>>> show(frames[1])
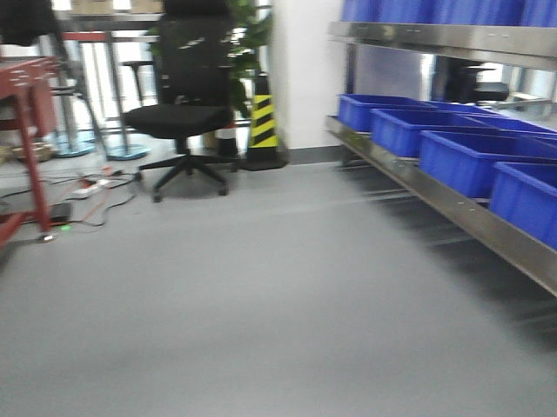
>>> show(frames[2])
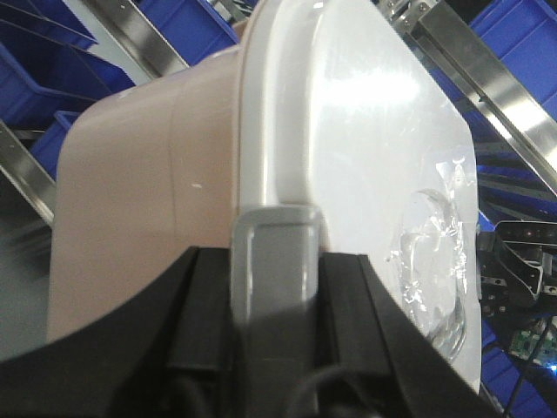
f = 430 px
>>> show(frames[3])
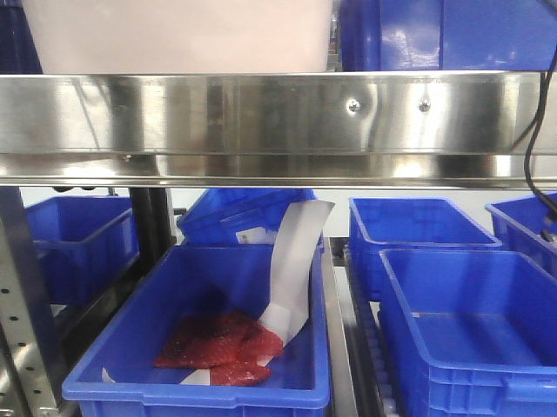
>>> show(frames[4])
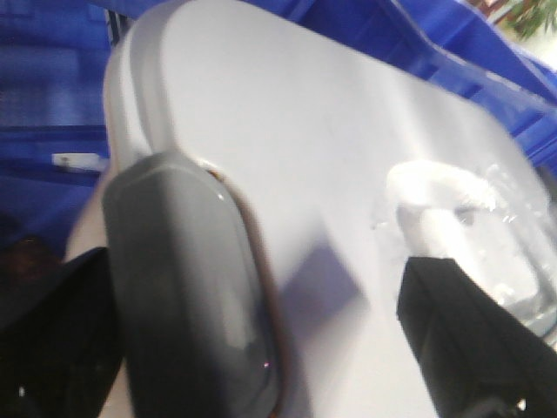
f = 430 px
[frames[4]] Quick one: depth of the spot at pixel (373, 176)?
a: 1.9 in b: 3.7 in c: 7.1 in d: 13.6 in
c
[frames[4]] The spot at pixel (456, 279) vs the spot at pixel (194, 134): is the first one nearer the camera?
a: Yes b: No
a
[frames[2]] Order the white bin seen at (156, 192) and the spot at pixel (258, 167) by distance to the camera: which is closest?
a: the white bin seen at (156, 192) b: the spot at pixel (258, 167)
b
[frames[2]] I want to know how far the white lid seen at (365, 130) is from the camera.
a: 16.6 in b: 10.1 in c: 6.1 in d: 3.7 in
c
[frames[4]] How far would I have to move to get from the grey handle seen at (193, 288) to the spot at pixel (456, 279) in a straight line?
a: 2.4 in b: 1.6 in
a
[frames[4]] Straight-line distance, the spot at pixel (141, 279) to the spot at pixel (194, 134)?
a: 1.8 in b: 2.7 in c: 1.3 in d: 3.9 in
a
